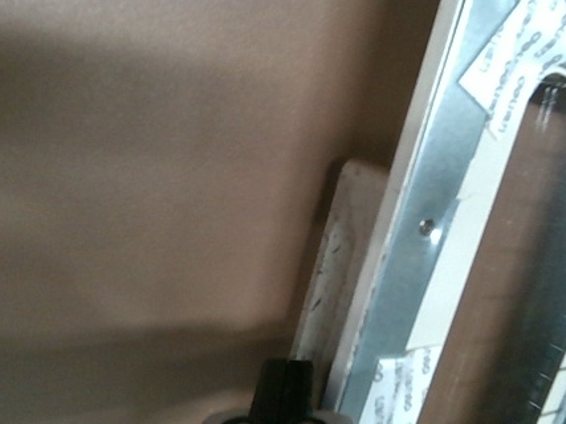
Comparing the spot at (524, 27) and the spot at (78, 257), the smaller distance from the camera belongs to the spot at (524, 27).
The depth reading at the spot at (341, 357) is 13.7 centimeters.
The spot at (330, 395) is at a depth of 13.8 centimeters.
